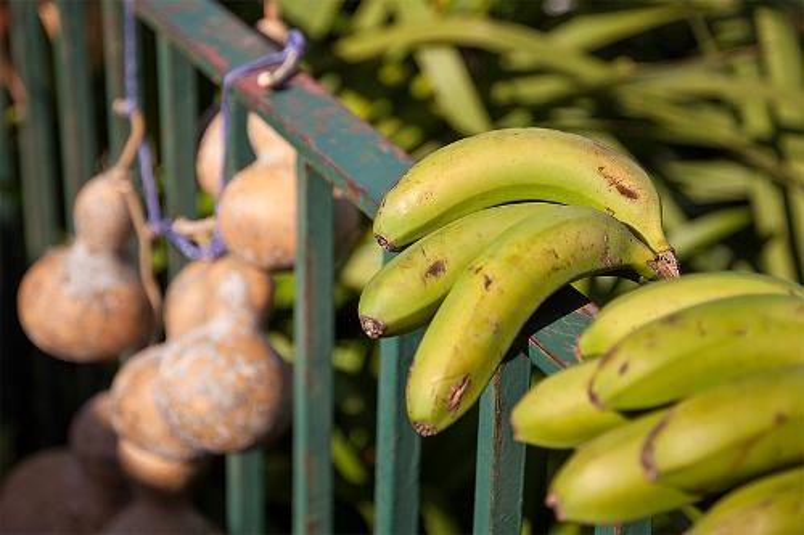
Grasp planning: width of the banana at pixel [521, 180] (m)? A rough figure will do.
approx. 0.04 meters
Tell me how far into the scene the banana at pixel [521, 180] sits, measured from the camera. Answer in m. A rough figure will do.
approx. 1.19 meters
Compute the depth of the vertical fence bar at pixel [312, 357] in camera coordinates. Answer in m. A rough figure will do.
approx. 1.45 meters
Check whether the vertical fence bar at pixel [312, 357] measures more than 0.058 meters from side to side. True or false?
false
